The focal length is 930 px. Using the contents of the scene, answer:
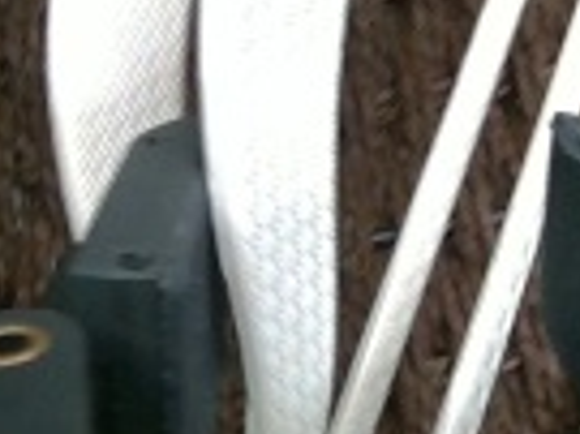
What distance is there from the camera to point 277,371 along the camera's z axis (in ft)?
0.296

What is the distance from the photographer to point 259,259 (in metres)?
0.087

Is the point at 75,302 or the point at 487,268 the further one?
the point at 487,268

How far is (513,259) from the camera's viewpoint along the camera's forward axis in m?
0.177

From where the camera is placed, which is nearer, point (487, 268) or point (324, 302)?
point (324, 302)

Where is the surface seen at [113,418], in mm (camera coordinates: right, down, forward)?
(-14, 16, 77)

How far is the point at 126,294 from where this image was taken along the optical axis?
73mm

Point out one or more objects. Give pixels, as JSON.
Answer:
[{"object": "white hanger", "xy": [294, 53]}]

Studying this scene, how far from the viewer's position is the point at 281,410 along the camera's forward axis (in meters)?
0.091

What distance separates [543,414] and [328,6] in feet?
0.362

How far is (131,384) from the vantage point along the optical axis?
0.076 meters

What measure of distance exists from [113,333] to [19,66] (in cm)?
12.6

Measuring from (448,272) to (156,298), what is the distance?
0.366ft

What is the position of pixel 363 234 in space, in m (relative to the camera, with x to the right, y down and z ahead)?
(0.014, 0.003, 0.178)

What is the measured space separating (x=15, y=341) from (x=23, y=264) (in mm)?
109

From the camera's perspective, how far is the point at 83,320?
0.074m

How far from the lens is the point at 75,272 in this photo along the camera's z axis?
7.3cm
